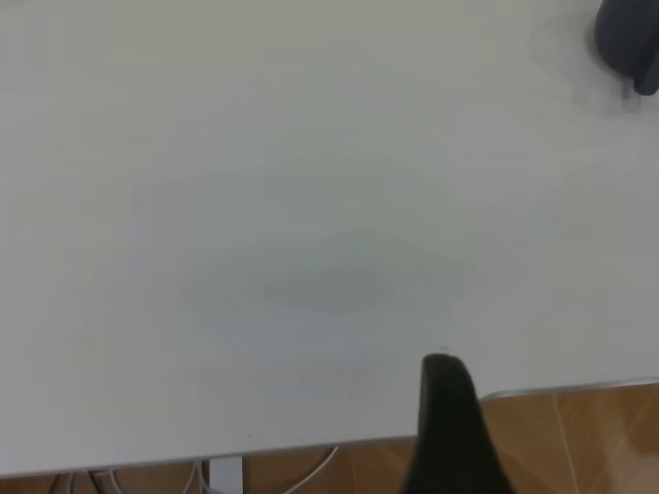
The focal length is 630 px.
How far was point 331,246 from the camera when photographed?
1.707ft

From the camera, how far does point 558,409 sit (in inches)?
52.41

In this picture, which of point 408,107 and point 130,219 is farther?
point 408,107

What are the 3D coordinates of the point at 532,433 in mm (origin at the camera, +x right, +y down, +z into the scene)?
(405, 371, 1311)

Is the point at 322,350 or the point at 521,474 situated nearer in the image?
the point at 322,350

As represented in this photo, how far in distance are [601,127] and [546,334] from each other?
207 millimetres

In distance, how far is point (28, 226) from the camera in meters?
0.531

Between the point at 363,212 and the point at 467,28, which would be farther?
the point at 467,28

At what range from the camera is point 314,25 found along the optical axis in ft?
2.033

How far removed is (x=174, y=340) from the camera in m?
0.488

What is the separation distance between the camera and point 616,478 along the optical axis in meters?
1.283

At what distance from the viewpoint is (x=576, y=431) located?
131.4 cm

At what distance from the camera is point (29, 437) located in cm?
46.0

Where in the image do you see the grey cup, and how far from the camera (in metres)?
[628, 42], 0.545 metres

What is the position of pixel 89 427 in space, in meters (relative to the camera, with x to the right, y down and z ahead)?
(-0.180, 0.126, 0.463)

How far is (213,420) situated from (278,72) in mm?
324

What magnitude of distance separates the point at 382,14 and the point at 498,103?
14.9 cm

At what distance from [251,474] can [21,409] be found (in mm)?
831
